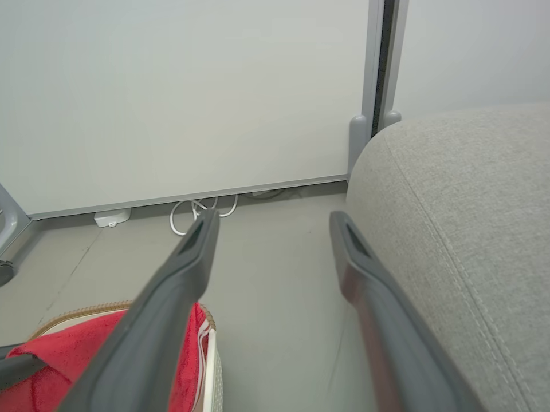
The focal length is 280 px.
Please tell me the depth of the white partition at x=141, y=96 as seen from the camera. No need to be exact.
approximately 59 centimetres

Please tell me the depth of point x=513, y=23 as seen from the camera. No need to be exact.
approximately 52 centimetres

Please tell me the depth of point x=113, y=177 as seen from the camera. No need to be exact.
approximately 71 centimetres

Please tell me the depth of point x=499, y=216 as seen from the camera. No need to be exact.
approximately 21 centimetres

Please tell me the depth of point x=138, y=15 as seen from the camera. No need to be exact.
approximately 50 centimetres

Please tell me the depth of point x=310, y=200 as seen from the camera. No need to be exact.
approximately 81 centimetres

